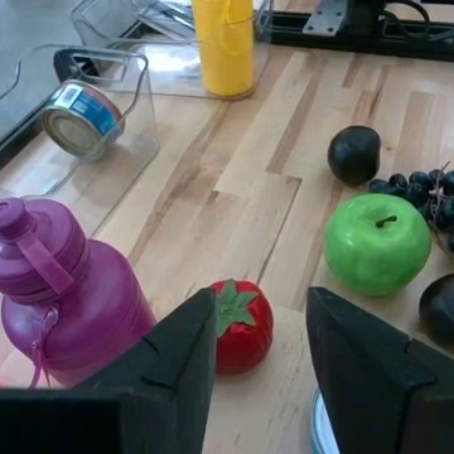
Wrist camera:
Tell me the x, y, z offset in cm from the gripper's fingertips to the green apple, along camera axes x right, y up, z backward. [10.2, 1.8, -19.2]
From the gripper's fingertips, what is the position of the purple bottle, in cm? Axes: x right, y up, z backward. [-8.3, -1.9, -8.8]
